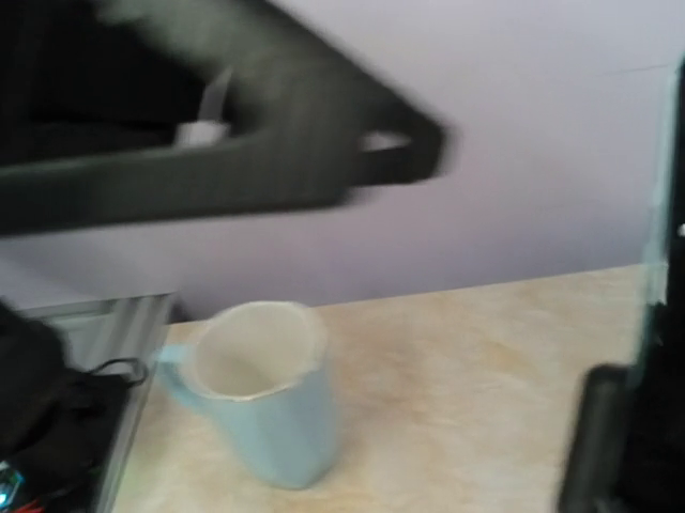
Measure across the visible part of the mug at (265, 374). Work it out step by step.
True span ≈ 11.4 cm
Endpoints: (210, 321), (337, 445)
Apparent span = √((337 − 210)² + (445 − 321)²) = 177 px
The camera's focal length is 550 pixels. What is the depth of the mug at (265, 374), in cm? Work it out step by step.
Distance = focal length × true span / apparent span = 550 × 11.4 / 177 = 35.4 cm
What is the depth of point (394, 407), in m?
0.40
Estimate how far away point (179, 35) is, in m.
0.06
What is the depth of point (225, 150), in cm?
6.5
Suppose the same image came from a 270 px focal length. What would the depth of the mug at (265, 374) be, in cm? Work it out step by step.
Distance = focal length × true span / apparent span = 270 × 11.4 / 177 = 17.4 cm
